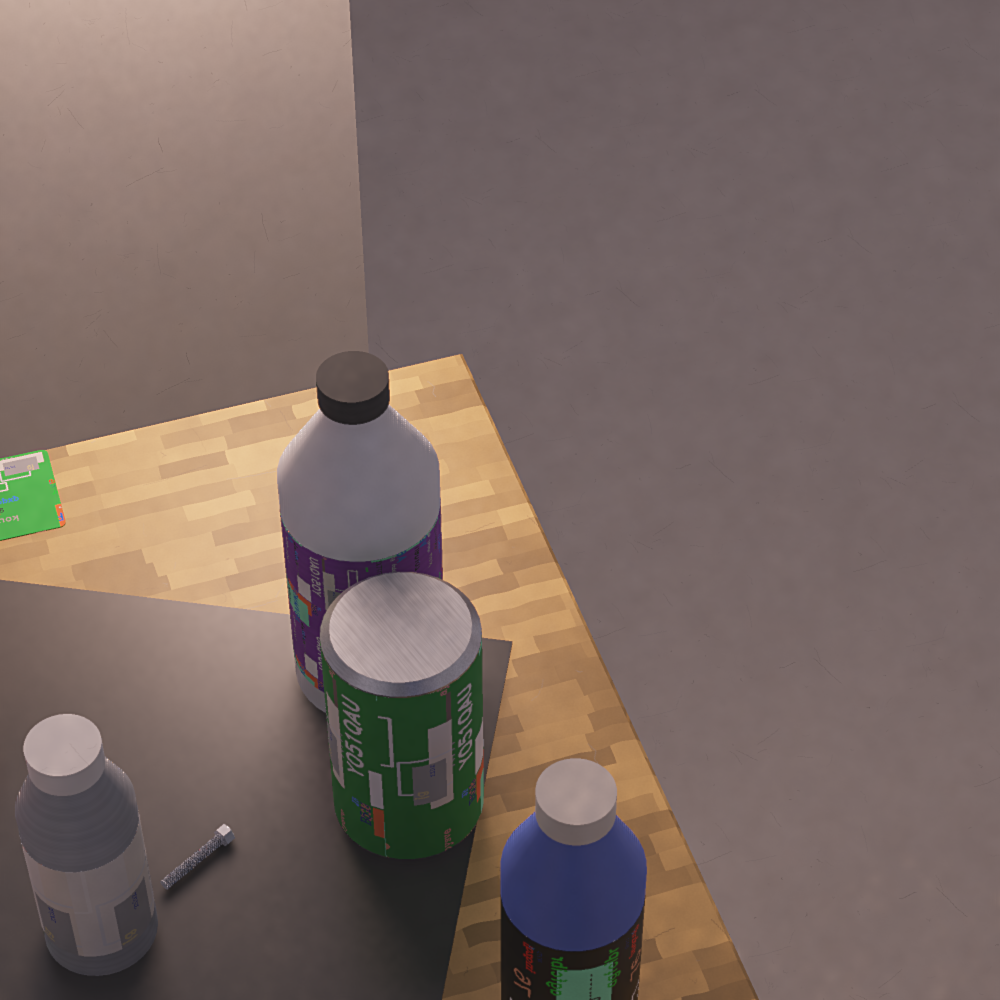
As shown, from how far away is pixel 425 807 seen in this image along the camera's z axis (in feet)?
3.49

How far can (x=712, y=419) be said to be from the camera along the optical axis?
2.57 metres

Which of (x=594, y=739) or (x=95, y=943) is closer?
(x=95, y=943)

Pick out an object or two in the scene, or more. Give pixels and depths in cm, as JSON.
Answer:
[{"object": "bottle", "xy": [84, 849], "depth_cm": 99.2}]

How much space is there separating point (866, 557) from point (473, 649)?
1.47 m

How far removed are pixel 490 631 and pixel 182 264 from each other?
44.2 centimetres

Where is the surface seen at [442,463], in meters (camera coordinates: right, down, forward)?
(-0.029, -0.018, 1.258)

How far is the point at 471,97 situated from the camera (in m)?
2.92

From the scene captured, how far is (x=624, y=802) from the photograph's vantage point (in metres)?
1.12

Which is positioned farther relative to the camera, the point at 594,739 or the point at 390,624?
the point at 594,739

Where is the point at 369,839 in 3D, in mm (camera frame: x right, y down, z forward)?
(-56, 146, 1087)

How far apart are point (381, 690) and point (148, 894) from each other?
0.451 feet

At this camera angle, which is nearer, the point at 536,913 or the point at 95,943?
the point at 536,913

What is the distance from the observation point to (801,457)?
2533 millimetres

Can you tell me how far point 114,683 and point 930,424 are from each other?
5.047 ft

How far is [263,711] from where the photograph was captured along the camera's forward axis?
3.779 feet

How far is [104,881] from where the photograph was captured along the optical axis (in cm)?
101.1

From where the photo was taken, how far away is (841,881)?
7.187ft
